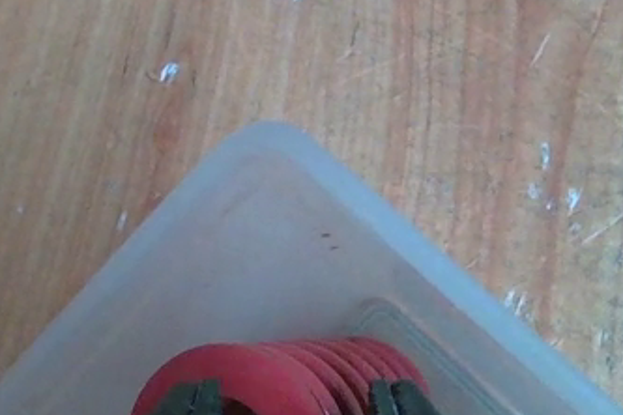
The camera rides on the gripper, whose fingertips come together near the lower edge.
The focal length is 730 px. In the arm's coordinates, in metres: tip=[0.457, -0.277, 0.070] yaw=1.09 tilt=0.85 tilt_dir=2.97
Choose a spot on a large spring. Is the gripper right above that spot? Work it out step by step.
Large spring: pixel (322, 367)
Spot straight below the gripper: (291, 412)
Offset right in the picture ≈ 0.005 m
Offset up in the picture ≈ 0.006 m
Picture right, in the arm's axes = (cos(yaw), sin(yaw)) = (cos(1.09), sin(1.09)) = (0.462, 0.887)
Picture up, in the arm's axes = (-sin(yaw), cos(yaw)) = (-0.887, 0.462)
Move = offset right * picture right + offset up * picture up = 0.005 * (0.462, 0.887) + 0.006 * (-0.887, 0.462) = (-0.003, 0.007) m
Goal = tip + move = (0.457, -0.277) + (-0.003, 0.007) = (0.454, -0.270) m
Length of the move = sqrt((-0.003)^2 + 0.007^2) = 0.008 m
Lined up (within 0.02 m)? 0.008 < 0.02, so yes
